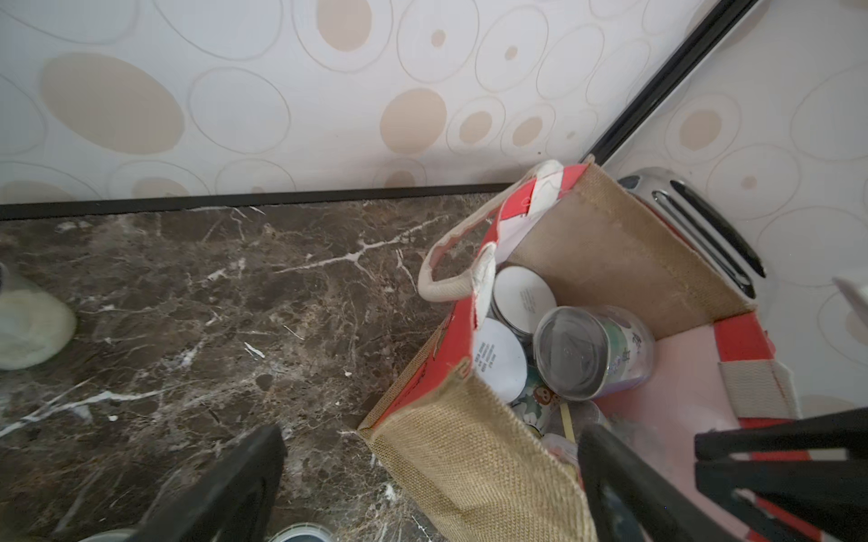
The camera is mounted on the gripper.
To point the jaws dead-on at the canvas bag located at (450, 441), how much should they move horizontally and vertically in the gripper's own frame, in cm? right by 1.2, down by 8.5
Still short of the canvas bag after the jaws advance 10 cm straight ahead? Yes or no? No
